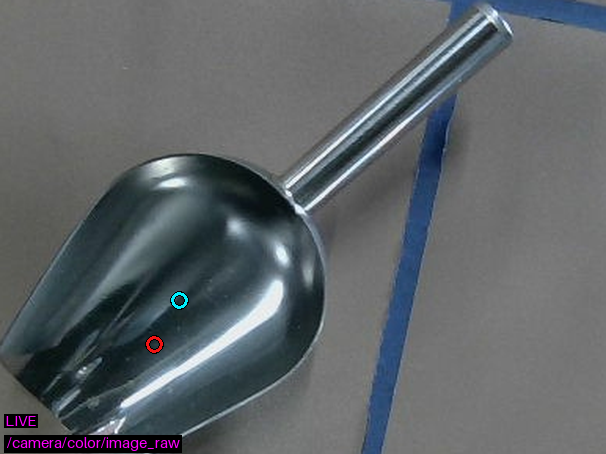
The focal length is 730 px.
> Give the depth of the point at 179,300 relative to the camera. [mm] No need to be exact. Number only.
282
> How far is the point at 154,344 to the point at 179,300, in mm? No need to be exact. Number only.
21
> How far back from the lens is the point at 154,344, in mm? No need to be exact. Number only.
285
